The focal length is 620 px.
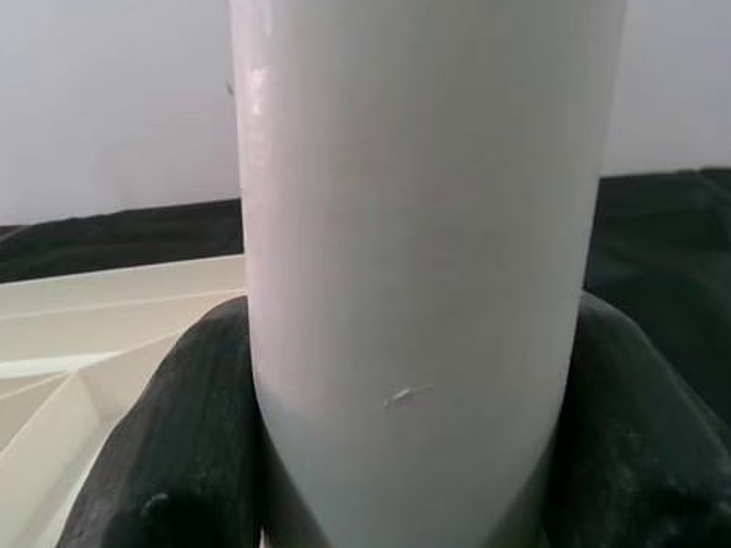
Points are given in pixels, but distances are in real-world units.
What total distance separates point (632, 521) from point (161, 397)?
0.05m

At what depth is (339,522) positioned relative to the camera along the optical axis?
2.58 inches

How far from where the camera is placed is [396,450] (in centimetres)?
6.1

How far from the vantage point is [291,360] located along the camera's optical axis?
0.202 feet

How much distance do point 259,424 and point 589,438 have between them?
1.37 inches

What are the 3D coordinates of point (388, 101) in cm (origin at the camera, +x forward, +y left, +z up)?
(5.3, -0.2, 1.5)

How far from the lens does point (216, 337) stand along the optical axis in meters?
0.07

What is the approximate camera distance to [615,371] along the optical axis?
0.217 ft

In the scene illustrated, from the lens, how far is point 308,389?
0.201 ft

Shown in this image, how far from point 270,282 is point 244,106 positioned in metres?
0.02

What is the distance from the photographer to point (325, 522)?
66 millimetres

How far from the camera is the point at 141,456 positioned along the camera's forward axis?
59 millimetres

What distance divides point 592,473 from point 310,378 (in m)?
0.03

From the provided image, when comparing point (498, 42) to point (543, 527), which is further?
point (543, 527)

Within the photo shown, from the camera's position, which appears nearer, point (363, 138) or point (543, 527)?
point (363, 138)

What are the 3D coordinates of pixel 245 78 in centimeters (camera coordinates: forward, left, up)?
(6.0, 1.2, 1.9)

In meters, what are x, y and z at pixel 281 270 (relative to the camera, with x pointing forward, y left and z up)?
(0.060, 0.008, 0.000)

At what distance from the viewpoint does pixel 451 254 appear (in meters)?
0.06
